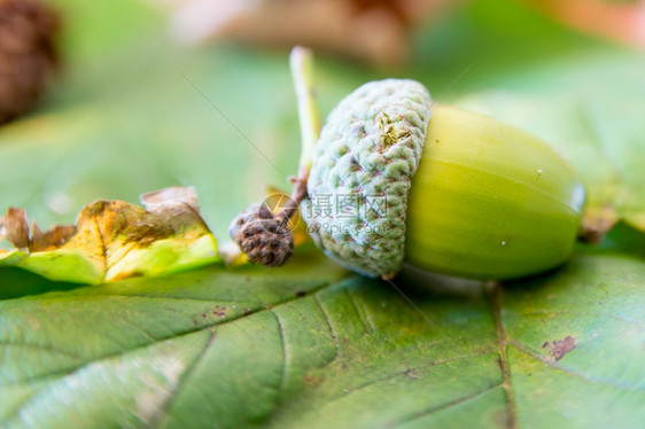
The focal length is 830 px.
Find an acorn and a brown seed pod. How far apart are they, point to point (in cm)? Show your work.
Acorn: at (430, 187), depth ~ 7.4 cm
Brown seed pod: at (263, 235), depth ~ 7.3 cm
Difference in the image plane ~ 1.5 cm
Depth difference = 7.4 - 7.3 = 0.1 cm
Straight-line distance = sqrt(difference in the image plane**2 + depth difference**2) = sqrt(1.5**2 + 0.1**2) = 1.5 cm
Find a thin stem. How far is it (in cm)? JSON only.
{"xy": [305, 124], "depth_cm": 8.0}
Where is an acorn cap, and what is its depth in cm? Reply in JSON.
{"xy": [366, 176], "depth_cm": 7.3}
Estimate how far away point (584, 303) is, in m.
0.074
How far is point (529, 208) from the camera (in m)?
0.075
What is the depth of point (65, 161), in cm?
10.7
